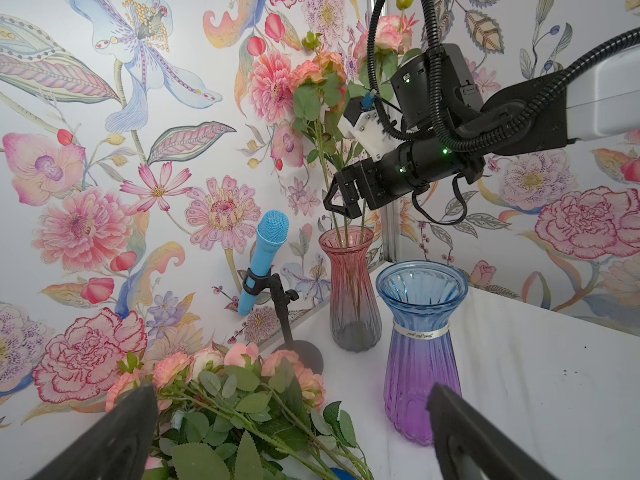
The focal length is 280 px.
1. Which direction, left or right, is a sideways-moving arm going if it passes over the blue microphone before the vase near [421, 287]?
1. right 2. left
1
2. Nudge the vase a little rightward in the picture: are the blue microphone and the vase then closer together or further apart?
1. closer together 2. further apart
2
